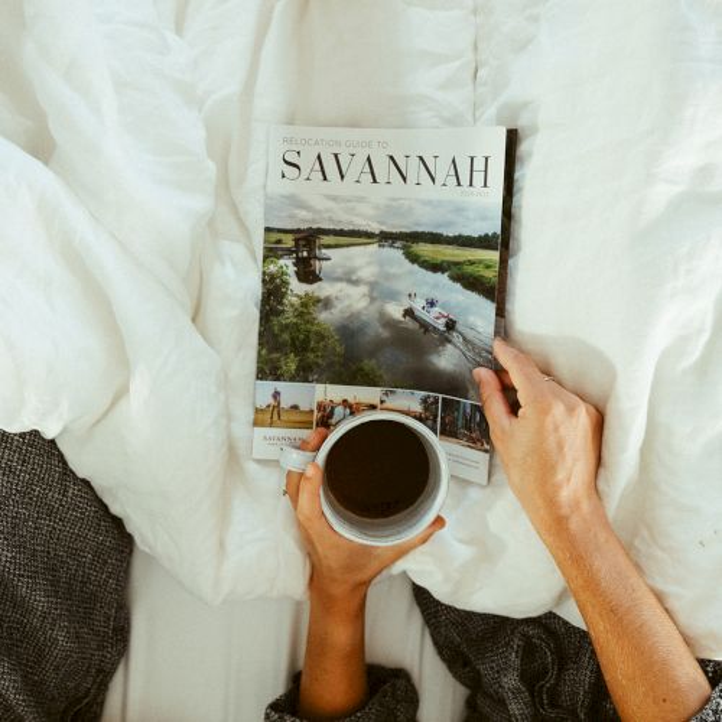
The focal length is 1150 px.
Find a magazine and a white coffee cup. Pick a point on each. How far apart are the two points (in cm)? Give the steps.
Magazine: pixel (383, 282), depth: about 87.7 cm
White coffee cup: pixel (394, 522), depth: about 80.2 cm
Difference across the image: about 17.2 cm
Depth difference = 87.7 - 80.2 = 7.5 cm
Total distance = sqrt(difference across the image^2 + depth difference^2) = sqrt(17.2^2 + 7.5^2) = 18.8 cm
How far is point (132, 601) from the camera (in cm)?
92.6
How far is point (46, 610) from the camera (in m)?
0.830
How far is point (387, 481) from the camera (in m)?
0.824
